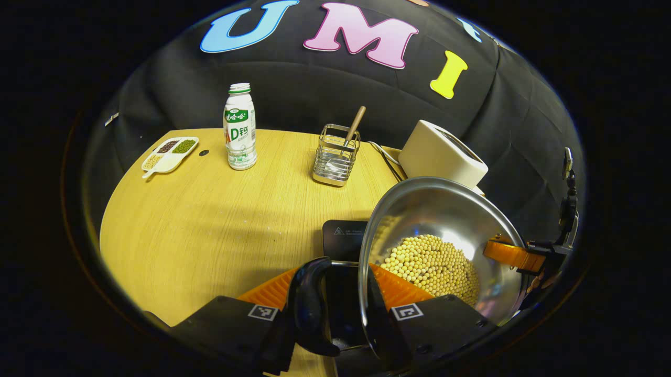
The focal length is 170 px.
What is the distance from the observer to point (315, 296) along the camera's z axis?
8.4 cm

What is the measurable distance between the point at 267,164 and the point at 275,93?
0.318 metres

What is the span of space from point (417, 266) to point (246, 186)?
32.2 cm

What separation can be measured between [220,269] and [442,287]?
297mm

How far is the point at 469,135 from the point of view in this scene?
0.639 m

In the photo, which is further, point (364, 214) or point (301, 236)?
point (364, 214)

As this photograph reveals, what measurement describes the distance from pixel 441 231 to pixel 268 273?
264mm

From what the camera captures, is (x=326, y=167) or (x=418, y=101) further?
(x=418, y=101)

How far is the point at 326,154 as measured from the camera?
1.054 ft

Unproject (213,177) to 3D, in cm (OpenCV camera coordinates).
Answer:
(-25.7, -3.4, 28.4)

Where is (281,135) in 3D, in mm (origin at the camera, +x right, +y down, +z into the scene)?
(-162, -192, 463)

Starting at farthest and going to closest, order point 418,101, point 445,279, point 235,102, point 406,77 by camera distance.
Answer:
point 418,101 → point 406,77 → point 235,102 → point 445,279

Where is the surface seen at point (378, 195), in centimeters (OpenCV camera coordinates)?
(9.0, 1.0, 34.1)

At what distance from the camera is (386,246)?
0.188 meters

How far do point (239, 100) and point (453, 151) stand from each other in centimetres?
41.3

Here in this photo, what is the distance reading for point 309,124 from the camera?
1.797 feet

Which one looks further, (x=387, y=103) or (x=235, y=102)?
(x=387, y=103)

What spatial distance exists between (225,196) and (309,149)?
0.843 ft

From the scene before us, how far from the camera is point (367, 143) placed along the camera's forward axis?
1.767 ft

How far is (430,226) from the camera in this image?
21.9cm

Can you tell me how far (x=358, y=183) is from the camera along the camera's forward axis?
14.31 inches

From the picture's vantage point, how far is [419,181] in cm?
18.0

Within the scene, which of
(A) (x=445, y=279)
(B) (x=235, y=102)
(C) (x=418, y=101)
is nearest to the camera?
(A) (x=445, y=279)
